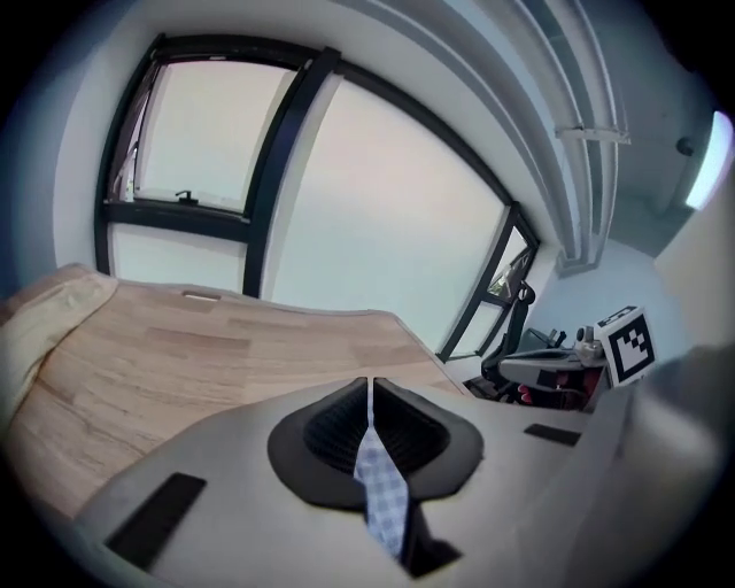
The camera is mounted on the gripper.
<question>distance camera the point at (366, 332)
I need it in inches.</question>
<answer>20.8 inches</answer>
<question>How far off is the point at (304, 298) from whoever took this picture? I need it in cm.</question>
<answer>92.8 centimeters</answer>
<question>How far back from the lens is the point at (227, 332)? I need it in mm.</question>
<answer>314 millimeters</answer>
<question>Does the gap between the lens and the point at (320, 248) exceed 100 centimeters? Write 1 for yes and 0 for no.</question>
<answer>0</answer>
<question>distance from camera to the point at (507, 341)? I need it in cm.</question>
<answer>112.7 centimeters</answer>
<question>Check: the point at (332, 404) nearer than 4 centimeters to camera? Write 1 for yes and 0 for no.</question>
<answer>0</answer>
